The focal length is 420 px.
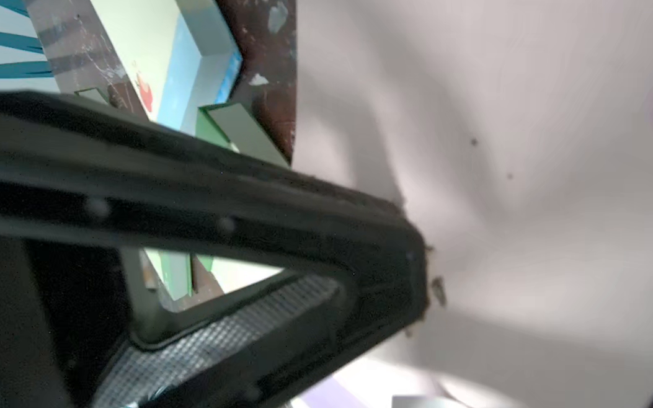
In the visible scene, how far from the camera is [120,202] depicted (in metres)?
0.058

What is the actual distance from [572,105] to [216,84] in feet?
0.465

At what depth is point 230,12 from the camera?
16.0 cm

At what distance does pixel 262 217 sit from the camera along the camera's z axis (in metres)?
0.063

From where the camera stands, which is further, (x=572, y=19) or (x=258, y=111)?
(x=258, y=111)

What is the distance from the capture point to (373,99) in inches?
3.45

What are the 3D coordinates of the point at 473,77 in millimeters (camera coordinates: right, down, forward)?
(25, -19, 67)

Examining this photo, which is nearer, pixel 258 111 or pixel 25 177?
pixel 25 177

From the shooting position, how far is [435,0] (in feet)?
0.224

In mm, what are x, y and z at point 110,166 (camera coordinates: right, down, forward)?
(-27, -4, 57)

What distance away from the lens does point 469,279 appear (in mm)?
79

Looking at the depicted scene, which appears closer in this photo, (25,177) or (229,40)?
(25,177)

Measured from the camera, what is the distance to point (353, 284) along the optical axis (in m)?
0.067

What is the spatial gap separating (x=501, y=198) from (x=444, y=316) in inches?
1.14

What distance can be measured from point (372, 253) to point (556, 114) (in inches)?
1.36

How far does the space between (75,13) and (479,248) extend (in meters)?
0.369

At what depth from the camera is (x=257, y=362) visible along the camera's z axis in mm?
71

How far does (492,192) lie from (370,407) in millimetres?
70

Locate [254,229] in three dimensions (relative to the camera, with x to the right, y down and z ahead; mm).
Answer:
(-10, 4, 64)

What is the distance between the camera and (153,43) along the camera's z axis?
0.618 ft

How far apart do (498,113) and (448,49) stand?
0.013m
